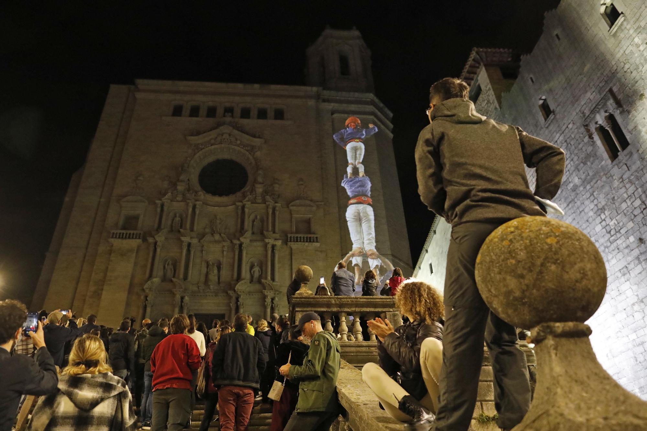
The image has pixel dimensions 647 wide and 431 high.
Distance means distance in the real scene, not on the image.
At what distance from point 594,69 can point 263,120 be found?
66.7 ft

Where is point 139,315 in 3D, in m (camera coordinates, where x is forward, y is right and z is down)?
(20.44, -9.24, 5.00)

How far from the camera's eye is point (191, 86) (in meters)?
28.2

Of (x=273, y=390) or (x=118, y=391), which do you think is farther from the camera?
(x=273, y=390)

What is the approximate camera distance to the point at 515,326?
187 cm

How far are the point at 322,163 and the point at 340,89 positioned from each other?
6607 mm

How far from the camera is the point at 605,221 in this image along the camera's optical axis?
410 inches

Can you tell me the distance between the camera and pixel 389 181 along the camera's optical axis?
88.9 feet

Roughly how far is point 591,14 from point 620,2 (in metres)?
1.04

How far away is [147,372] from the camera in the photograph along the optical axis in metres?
6.95

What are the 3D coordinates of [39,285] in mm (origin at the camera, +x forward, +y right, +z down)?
(22000, -15303, 3789)

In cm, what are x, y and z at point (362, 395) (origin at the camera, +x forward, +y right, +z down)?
(354, 34, 156)

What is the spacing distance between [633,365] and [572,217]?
161 inches

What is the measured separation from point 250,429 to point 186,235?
18092mm

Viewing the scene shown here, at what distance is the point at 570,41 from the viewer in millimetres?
11750

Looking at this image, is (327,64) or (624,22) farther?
(327,64)

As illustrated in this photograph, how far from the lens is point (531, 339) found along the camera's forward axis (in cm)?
170

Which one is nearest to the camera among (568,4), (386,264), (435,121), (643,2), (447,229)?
(435,121)

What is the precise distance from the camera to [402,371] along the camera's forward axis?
2.90 metres

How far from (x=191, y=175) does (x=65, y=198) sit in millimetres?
7993

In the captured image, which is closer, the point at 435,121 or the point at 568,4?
the point at 435,121

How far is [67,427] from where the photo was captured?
2900 millimetres

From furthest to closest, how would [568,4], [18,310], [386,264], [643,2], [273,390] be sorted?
[386,264] > [568,4] > [643,2] > [273,390] > [18,310]
